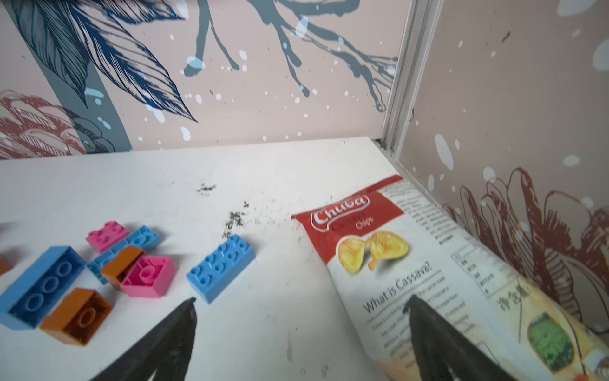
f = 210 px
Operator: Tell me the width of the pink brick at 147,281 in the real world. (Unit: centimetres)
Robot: 4.2 cm.
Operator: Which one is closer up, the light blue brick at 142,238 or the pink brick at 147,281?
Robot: The pink brick.
